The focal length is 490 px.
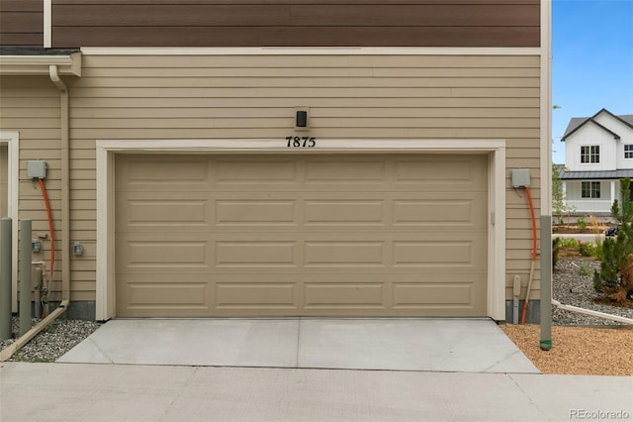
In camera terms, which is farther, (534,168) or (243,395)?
(534,168)

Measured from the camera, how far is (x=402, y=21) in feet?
18.2

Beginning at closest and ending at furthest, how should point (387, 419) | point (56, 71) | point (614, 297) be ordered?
point (387, 419) < point (56, 71) < point (614, 297)

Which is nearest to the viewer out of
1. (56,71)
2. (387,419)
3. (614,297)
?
(387,419)

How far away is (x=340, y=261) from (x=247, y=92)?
2.22m

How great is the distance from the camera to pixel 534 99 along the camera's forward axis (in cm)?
554

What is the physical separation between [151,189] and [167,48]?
1633mm

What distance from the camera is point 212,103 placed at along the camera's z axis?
5555 mm

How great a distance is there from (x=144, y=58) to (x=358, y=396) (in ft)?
14.1

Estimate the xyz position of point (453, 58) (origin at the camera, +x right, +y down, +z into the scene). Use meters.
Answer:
(1.56, -1.73, 5.55)

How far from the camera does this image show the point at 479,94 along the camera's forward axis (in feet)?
18.2

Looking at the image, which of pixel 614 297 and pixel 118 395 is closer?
pixel 118 395

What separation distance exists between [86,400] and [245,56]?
3.83m

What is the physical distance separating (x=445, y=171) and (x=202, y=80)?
9.87 feet

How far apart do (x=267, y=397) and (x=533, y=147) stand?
158 inches

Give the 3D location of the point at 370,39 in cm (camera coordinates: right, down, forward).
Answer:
(62, -196, 555)

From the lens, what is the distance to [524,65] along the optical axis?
5.54 meters

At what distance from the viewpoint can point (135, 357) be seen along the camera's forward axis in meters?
4.52

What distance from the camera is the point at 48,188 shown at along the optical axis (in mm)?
5562

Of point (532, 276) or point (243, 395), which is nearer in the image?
point (243, 395)

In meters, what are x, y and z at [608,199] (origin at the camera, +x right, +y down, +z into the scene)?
(15.89, -0.62, 26.41)

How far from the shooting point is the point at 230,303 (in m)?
5.71

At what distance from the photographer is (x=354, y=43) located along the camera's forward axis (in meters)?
5.55
